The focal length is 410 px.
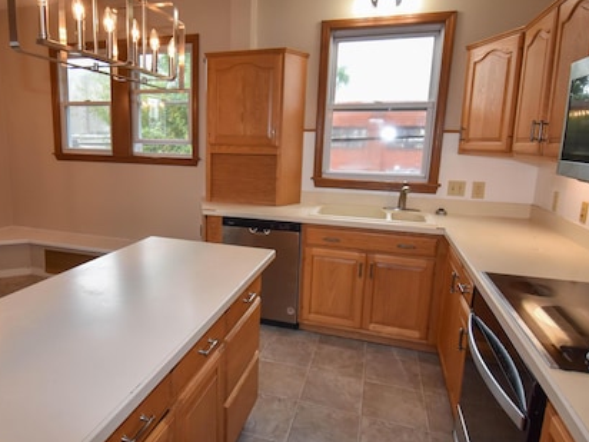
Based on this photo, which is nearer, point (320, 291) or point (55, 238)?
point (320, 291)

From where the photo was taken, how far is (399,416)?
7.80ft

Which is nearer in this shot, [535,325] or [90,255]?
[535,325]

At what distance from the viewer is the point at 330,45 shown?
11.0 feet

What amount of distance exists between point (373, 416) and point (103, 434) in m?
1.87

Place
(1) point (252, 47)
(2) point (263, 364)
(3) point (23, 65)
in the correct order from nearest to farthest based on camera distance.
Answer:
1. (2) point (263, 364)
2. (1) point (252, 47)
3. (3) point (23, 65)

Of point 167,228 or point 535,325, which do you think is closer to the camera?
point 535,325

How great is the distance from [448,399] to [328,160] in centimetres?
194

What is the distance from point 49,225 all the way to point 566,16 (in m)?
4.70

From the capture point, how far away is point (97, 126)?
4001mm

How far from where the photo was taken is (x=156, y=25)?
3.63 m

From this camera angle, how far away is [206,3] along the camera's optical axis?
351 cm

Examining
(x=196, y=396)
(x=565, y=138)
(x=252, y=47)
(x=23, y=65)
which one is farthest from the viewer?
(x=23, y=65)

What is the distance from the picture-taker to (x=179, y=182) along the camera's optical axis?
385 centimetres

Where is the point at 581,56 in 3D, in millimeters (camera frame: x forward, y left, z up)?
(1884, -1159, 684)

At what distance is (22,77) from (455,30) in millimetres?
4185

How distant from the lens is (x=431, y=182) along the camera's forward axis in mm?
3387

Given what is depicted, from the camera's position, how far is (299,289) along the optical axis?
3148 millimetres

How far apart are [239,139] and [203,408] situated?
7.25ft

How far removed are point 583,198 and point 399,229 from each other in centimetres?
97

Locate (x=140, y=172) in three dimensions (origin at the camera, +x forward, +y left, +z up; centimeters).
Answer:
(393, 157, 49)

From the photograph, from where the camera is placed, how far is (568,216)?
271 cm

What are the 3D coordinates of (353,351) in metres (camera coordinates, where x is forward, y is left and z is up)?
(3.04, -0.39, -0.92)
